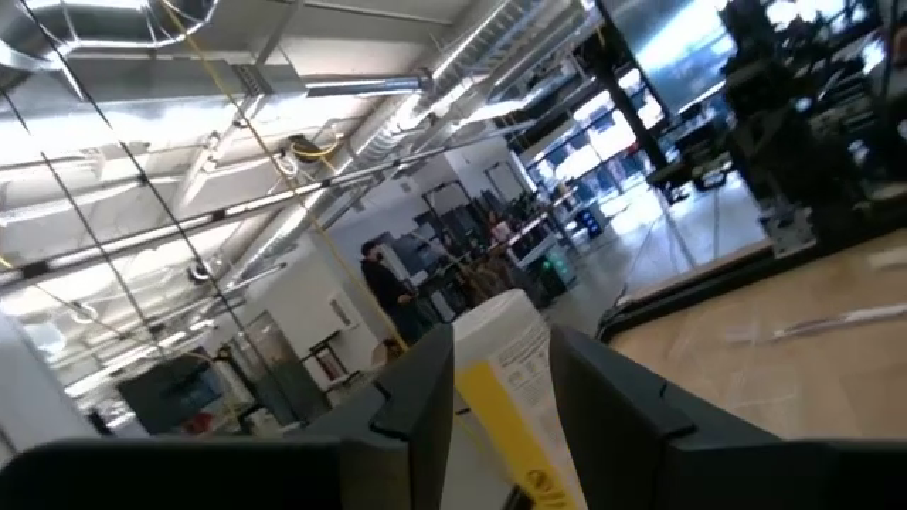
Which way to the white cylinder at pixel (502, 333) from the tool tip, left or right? right
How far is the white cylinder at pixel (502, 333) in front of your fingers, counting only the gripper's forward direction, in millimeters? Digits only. 266
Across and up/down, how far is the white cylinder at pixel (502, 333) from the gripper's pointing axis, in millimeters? right by 29, down by 146
